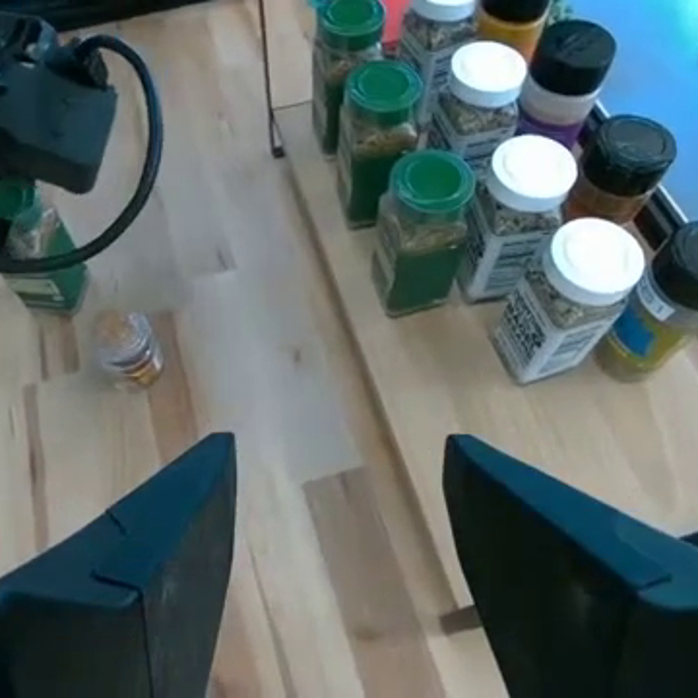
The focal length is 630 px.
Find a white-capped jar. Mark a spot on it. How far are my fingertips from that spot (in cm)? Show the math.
Where the fingertips would meet: pixel (346, 457), depth ≈ 10.9 cm
White-capped jar: pixel (569, 299), depth ≈ 31.4 cm
Ahead = object depth - fingertip depth = 31.4 - 10.9 = 20.5 cm
Right of the fingertips ≈ 13.2 cm
Down from the fingertips ≈ -4.4 cm
Total distance = √(ahead² + right² + down²) = √(20.5² + 13.2² + (-4.4)²) = 24.8 cm
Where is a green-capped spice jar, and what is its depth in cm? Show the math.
Location: (421, 225)
Opposite edges: (376, 226), (464, 241)
Span in the image = √((464 - 376)² + (241 - 226)²) = 89 px
Actual span ≈ 5.1 cm
Depth = focal length · actual span / span in the image = 630 · 5.1 / 89 = 36.1 cm
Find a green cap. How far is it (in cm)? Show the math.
Location: (431, 175)
Opposite edges: (390, 181), (474, 181)
Span in the image = 474 - 390 = 84 px
Actual span ≈ 4.3 cm
Depth = focal length · actual span / span in the image = 630 · 4.3 / 84 = 32.2 cm
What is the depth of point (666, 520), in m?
0.349
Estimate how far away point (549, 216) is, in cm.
34.3
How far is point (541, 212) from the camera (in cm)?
33.5
